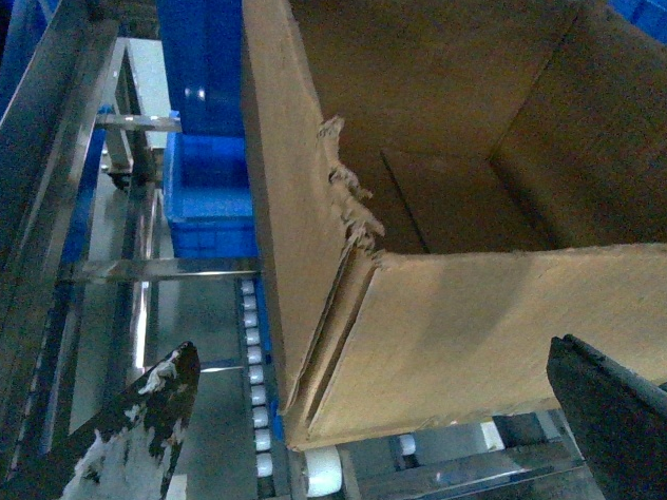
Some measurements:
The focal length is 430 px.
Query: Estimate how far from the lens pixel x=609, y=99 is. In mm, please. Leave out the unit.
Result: 385
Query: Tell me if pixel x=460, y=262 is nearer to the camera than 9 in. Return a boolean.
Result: true
